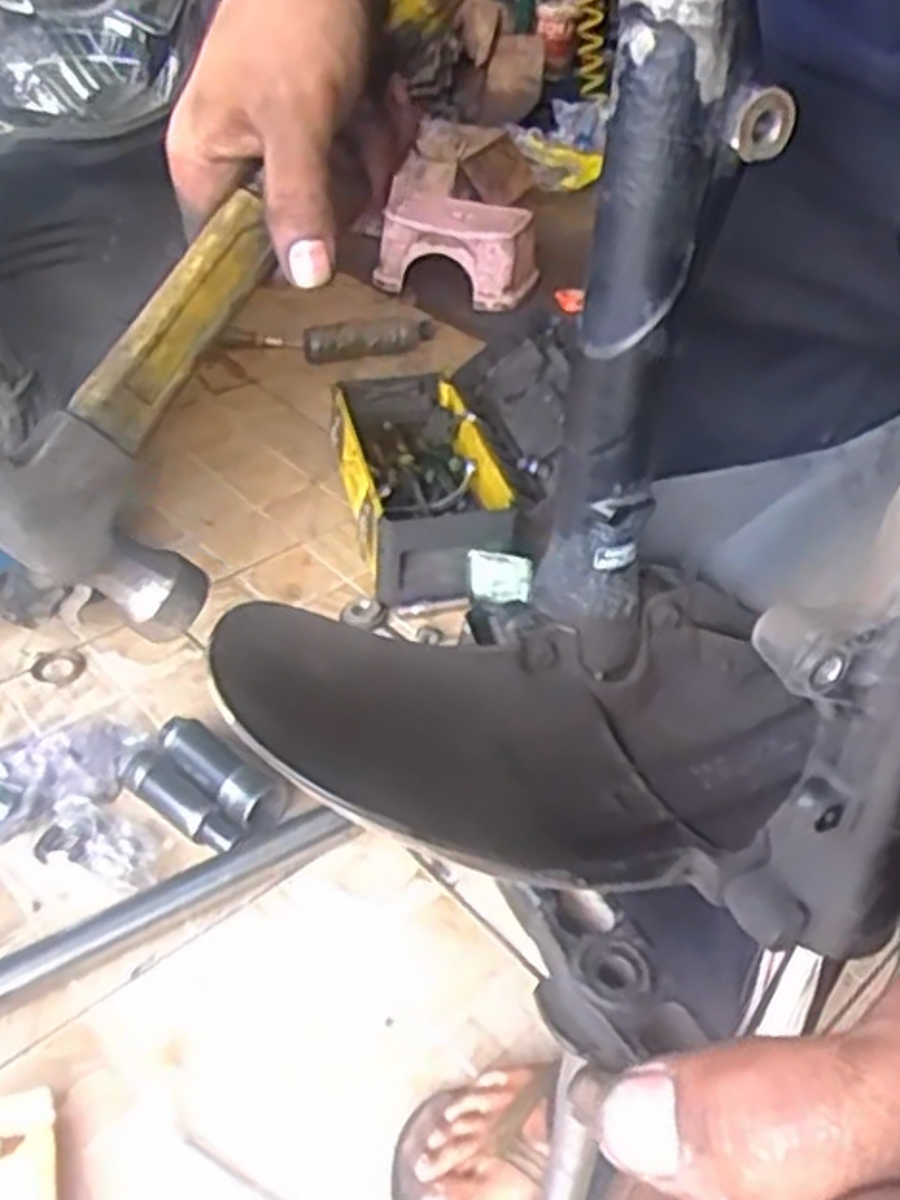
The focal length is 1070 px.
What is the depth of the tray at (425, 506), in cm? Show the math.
Edge pixels: (422, 374), (422, 607)
Real span: about 30.4 cm
Apparent span = 607 - 374 = 233 px
Distance = focal length * real span / apparent span = 1070 * 30.4 / 233 = 139.6 cm
